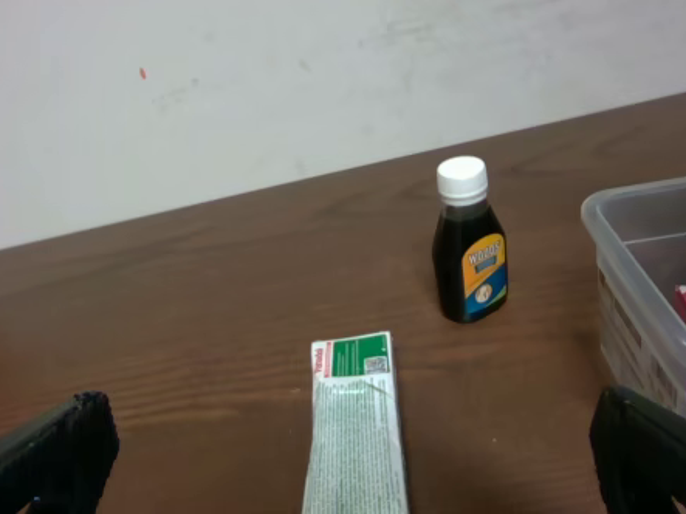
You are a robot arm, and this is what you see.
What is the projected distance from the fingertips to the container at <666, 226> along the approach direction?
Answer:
0.18 m
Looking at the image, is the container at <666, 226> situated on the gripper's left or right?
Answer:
right
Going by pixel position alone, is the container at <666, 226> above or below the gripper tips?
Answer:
above
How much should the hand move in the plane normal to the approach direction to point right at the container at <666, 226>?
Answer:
right by 0.18 m, then down by 0.04 m
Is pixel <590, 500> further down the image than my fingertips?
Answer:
yes
